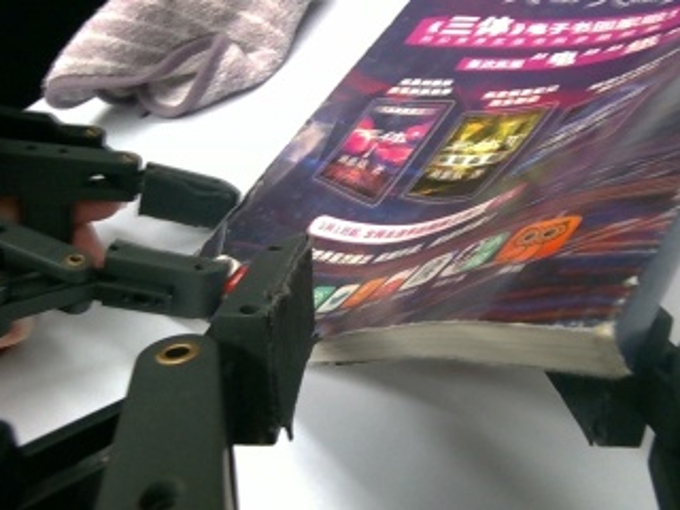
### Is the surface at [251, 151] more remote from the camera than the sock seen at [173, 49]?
Nope

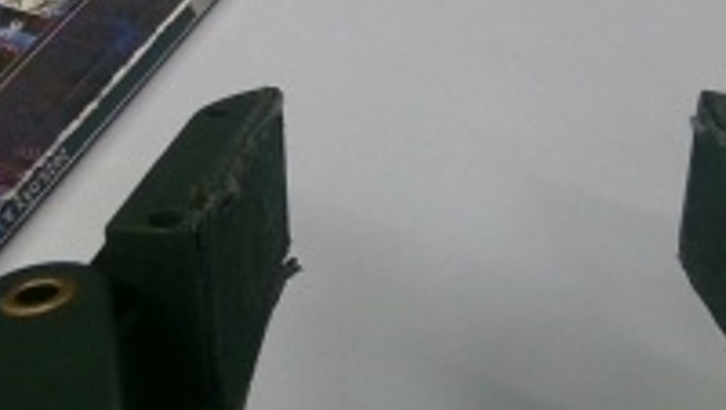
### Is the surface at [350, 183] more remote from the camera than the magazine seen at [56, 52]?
Nope

